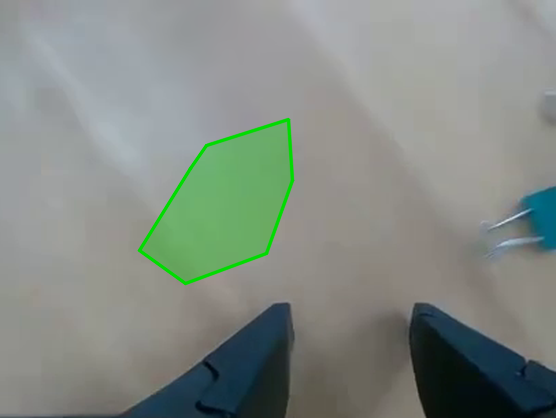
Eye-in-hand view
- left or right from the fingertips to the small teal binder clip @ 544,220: Right.
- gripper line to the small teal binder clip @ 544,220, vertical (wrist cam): Up 24 millimeters.
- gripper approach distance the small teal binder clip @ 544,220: 7 millimeters.
